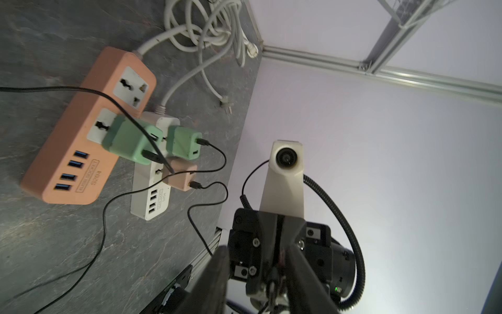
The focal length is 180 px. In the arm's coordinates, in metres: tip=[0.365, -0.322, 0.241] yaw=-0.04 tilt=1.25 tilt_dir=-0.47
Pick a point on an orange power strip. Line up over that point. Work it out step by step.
Orange power strip: at (67, 174)
Where the gripper would land: (0, 145)
Error right in the image ~ 0.006 m
Error up in the image ~ -0.036 m
Image right, in the arm's axes = (cos(yaw), sin(yaw)) = (cos(-0.04), sin(-0.04)) = (0.999, -0.040)
Image up, in the arm's axes = (-sin(yaw), cos(yaw)) = (0.040, 0.999)
Move = error right * image right + error up * image up = 0.006 * (0.999, -0.040) + (-0.036) * (0.040, 0.999) = (0.005, -0.036) m
Goal = tip + move = (0.365, -0.322) + (0.005, -0.036) = (0.370, -0.358) m
Distance to move = sqrt(0.005**2 + (-0.036)**2) = 0.036 m
Lined up already (within 0.02 m)? 0.036 >= 0.02, so no
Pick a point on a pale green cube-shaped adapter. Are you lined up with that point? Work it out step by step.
Pale green cube-shaped adapter: at (182, 145)
Where the gripper would land: (0, 145)
Error right in the image ~ 0.113 m
Error up in the image ~ -0.092 m
Image right, in the arm's axes = (cos(yaw), sin(yaw)) = (cos(-0.04), sin(-0.04)) = (0.999, -0.040)
Image up, in the arm's axes = (-sin(yaw), cos(yaw)) = (0.040, 0.999)
Move = error right * image right + error up * image up = 0.113 * (0.999, -0.040) + (-0.092) * (0.040, 0.999) = (0.109, -0.096) m
Goal = tip + move = (0.365, -0.322) + (0.109, -0.096) = (0.474, -0.418) m
Distance to move = sqrt(0.109**2 + (-0.096)**2) = 0.145 m
Lined up (within 0.02 m)? 0.145 >= 0.02, so no
